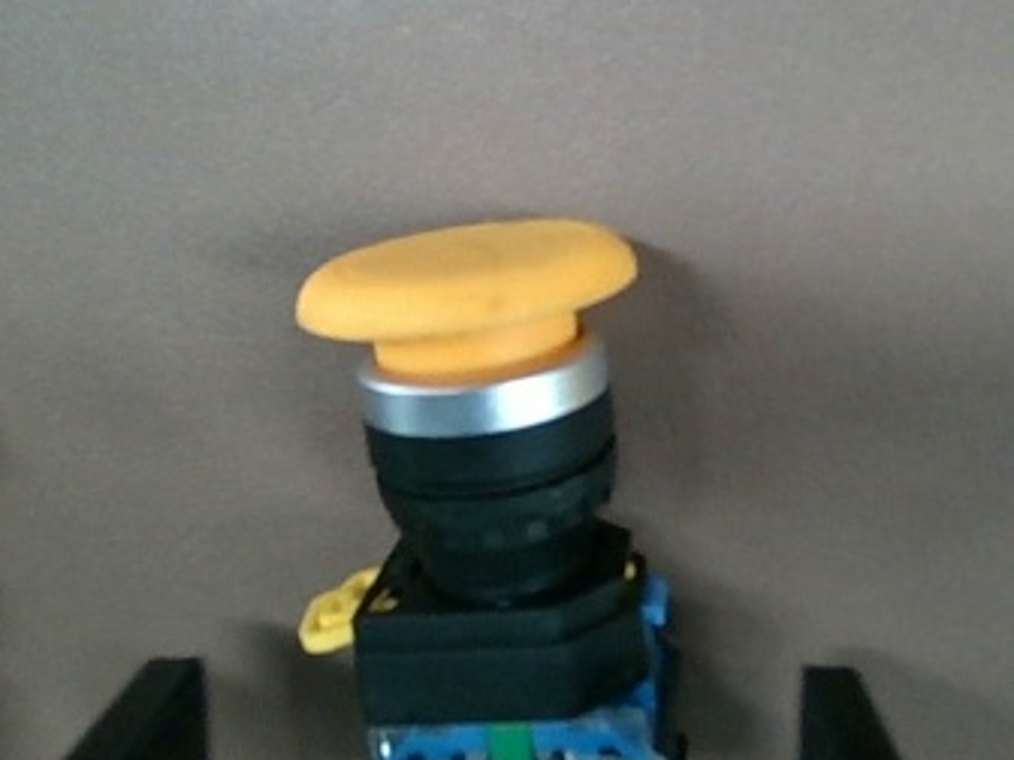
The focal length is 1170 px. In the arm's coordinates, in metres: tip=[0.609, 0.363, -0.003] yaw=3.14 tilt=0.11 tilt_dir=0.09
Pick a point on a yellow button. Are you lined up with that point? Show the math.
Yellow button: pixel (466, 303)
Going straight down, the gripper lands at: (513, 703)
Gap right in the image ≈ 0.001 m
Gap up in the image ≈ 0.062 m
Image right, in the arm's axes = (cos(yaw), sin(yaw)) = (cos(3.14), sin(3.14)) = (-1.000, 0.002)
Image up, in the arm's axes = (-sin(yaw), cos(yaw)) = (-0.002, -1.000)
Move = gap right · image right + gap up · image up = 0.001 · (-1.000, 0.002) + 0.062 · (-0.002, -1.000) = (-0.001, -0.062) m
Goal = tip + move = (0.609, 0.363) + (-0.001, -0.062) = (0.608, 0.301) m
Distance to move = √((-0.001)² + (-0.062)²) = 0.062 m
Lined up (within 0.02 m)? 0.062 ≥ 0.02, so no
